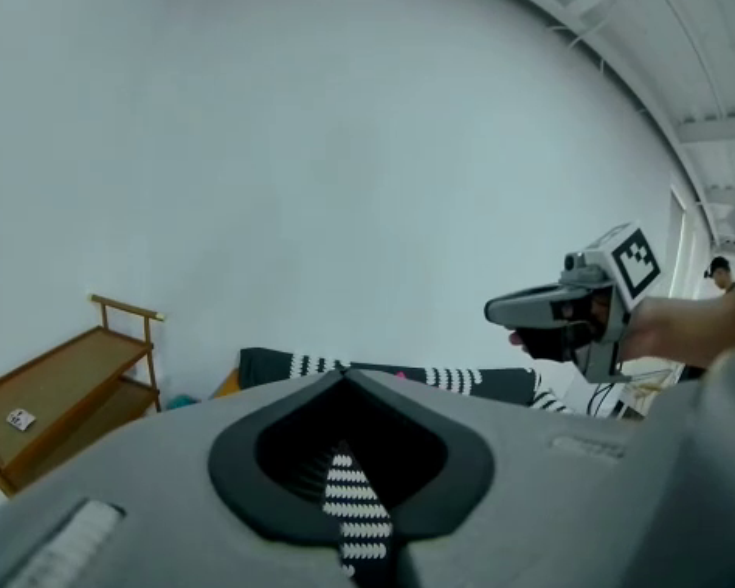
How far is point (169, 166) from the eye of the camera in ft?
2.131

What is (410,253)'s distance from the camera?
940 mm

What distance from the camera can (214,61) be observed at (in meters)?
0.553

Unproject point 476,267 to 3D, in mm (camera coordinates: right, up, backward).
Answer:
(499, 110, -1020)

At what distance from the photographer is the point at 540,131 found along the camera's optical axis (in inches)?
36.08

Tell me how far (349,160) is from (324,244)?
340 mm

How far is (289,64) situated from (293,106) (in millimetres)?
203

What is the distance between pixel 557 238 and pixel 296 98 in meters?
1.467

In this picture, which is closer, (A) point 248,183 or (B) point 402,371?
(A) point 248,183

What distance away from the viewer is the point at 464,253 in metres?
0.990

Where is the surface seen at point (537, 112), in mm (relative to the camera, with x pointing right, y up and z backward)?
(946, 932, -886)

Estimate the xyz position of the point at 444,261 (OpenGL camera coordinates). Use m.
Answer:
(0.330, 0.134, -0.979)

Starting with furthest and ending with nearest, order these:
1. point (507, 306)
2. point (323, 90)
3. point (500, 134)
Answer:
1. point (500, 134)
2. point (323, 90)
3. point (507, 306)

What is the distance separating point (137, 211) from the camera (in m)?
0.662

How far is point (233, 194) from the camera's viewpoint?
0.744 m

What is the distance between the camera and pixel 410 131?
80.8 centimetres

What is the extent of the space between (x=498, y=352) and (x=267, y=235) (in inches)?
48.76

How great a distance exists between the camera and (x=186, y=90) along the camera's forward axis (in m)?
0.567

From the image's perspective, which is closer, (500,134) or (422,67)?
(422,67)

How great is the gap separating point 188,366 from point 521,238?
5.490 ft

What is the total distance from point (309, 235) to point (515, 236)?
0.966 metres

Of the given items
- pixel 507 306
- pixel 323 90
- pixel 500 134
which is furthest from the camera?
pixel 500 134

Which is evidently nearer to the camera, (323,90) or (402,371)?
(323,90)
